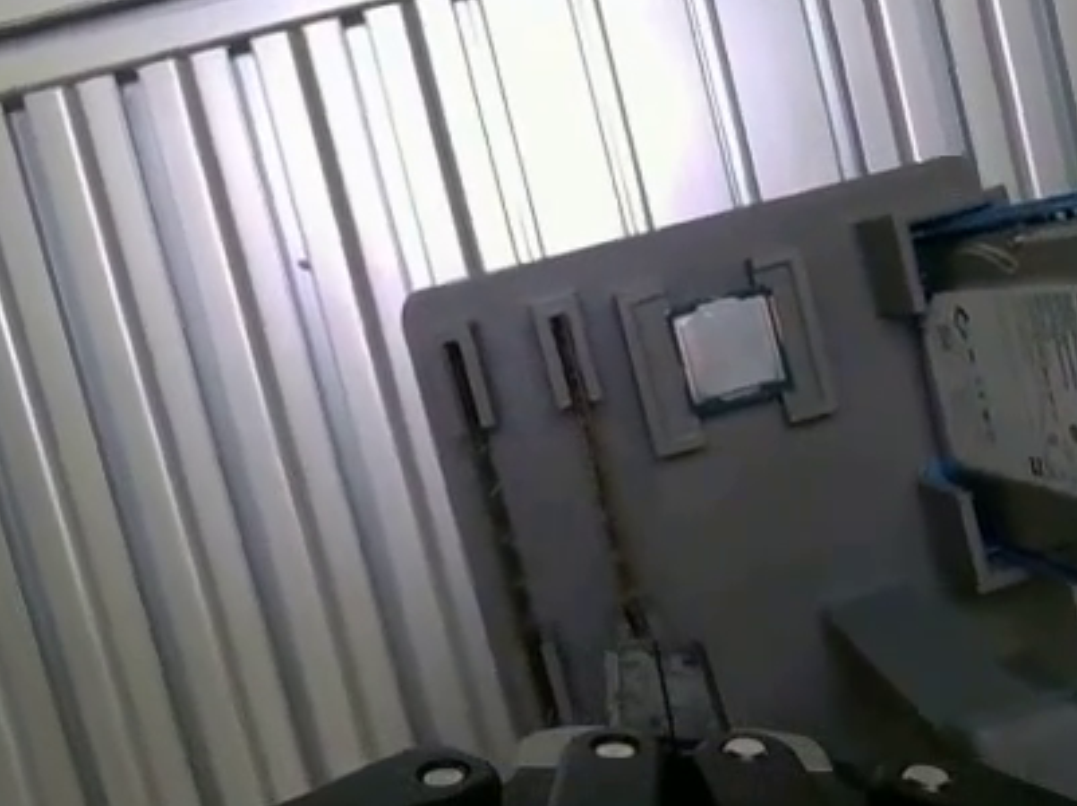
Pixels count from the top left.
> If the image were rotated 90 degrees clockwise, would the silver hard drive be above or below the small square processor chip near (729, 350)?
Below
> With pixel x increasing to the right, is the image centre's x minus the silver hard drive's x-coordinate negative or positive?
Negative
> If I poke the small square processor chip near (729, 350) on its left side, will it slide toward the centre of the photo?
No
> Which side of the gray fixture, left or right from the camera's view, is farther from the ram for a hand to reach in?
Right
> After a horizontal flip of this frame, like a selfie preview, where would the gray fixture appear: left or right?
Left
